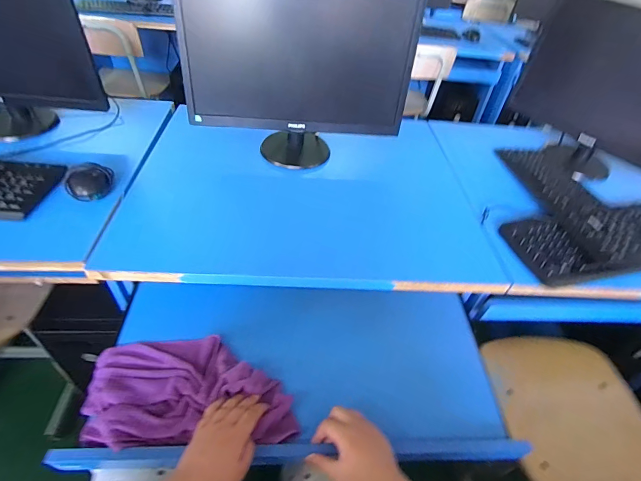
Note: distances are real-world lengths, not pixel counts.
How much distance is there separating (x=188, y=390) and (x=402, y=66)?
71.3 cm

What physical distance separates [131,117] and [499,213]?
0.888m

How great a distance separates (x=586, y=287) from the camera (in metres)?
0.627

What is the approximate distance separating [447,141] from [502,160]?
14.8 centimetres

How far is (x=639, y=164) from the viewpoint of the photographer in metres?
0.844

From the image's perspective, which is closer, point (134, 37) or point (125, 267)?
point (125, 267)

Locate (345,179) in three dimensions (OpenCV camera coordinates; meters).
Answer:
(0.058, -0.142, 0.833)

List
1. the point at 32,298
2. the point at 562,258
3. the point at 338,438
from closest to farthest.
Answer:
the point at 338,438 < the point at 562,258 < the point at 32,298

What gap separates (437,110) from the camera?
6.388ft

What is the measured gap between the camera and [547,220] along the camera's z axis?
69.2 cm

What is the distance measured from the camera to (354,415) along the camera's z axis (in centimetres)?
49.2

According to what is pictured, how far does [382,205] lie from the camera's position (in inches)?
31.50

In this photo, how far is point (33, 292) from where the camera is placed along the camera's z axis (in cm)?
86.2

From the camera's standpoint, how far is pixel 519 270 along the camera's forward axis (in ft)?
2.053

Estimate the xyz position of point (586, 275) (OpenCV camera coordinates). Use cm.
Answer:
(47.0, 6.1, 62.6)

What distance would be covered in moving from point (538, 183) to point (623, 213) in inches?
6.40

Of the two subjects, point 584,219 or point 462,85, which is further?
point 462,85

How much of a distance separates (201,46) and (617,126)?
0.981 m

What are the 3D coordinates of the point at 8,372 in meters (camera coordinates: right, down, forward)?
(-0.970, 0.410, 1.100)

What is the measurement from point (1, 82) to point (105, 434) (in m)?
0.797

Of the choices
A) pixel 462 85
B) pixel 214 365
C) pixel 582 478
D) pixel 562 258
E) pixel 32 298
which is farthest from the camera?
pixel 462 85

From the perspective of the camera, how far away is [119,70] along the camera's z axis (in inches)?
69.14

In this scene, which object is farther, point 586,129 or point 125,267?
point 586,129
